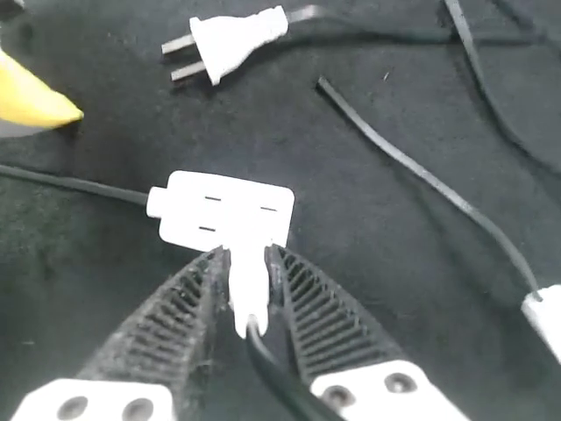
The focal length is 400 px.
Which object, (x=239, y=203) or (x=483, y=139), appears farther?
(x=483, y=139)

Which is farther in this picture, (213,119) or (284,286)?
(213,119)

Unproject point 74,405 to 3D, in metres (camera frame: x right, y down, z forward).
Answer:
(-0.037, 0.037, 0.073)

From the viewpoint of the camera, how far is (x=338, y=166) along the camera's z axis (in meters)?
0.178

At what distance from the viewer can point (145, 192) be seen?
0.169 meters

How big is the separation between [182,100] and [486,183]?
14.3cm

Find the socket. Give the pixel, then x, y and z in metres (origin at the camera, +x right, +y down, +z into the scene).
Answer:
[220,215], at (-0.022, 0.004, 0.159)

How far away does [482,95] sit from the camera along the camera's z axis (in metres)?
0.187

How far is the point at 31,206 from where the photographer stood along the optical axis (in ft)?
0.536

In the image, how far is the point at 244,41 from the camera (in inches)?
6.54

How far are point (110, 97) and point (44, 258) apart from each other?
0.072m

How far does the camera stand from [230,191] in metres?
0.159

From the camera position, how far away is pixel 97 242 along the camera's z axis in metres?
0.166

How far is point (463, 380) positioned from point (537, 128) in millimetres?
122

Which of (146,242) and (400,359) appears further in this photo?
(146,242)

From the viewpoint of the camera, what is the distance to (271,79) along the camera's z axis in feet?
0.581

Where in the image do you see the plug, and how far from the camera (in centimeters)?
(232, 39), 16.5 centimeters

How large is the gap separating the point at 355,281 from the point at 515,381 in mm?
88

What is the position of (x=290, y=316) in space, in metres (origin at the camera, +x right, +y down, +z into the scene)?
(0.004, 0.027, 0.098)

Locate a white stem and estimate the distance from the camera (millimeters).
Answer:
(247, 294), 118 millimeters
